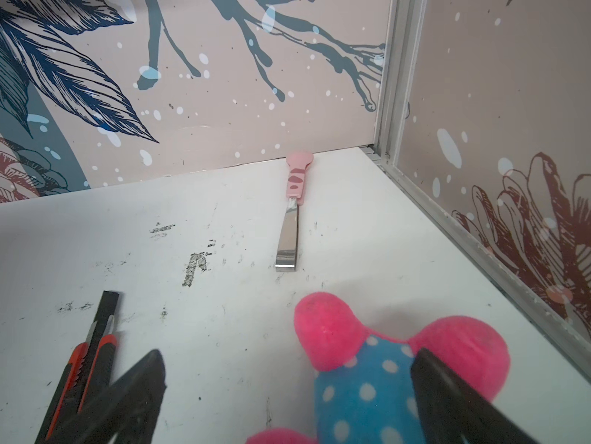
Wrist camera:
farther item, the box cutter seen at (77,364) vs the surface at (360,83) ... surface at (360,83)
nearer the camera, the surface at (388,93) or the surface at (38,344) ... surface at (38,344)
camera depth of the surface at (236,16) (cm) ... 36.6
the box cutter seen at (77,364) / the surface at (62,310) distance (cm) ... 8.2
